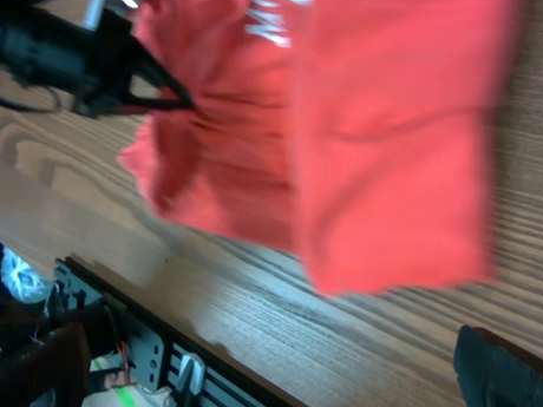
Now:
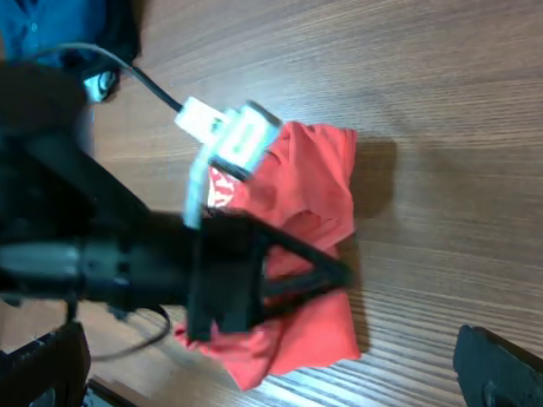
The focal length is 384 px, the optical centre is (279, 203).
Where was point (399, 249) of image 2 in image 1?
[520, 137]
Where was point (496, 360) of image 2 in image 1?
on the gripper
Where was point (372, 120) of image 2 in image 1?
out of view
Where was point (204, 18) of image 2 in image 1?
out of view
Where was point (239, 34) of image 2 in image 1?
out of view
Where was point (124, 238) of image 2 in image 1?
moved
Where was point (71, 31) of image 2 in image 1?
out of view
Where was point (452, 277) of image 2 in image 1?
out of view
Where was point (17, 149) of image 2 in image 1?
out of view
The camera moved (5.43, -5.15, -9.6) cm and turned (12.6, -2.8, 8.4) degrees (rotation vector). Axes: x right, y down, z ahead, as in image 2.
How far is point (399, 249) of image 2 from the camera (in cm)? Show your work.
Same point in image 1: (520, 137)
Lens distortion: small
With the camera's turn undone = (520, 137) rotated by (-12.6, 2.8, -8.4) degrees = (535, 185)
Shift in x = 535 − 399 = 136 px
Pixels from centre = 535 − 279 = 256 px
Depth = (focal length × move right − pixels from centre × move ahead) / shift = (384 × 5.43 − 256 × (-9.6)) / 136 = (2085.12 − (-2457.6)) / 136 = 4542.72 / 136 = 33.4 cm
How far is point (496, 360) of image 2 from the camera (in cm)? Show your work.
Same point in image 1: it moves with the camera, so can't triangulate
Depth ≈ 7.9 cm
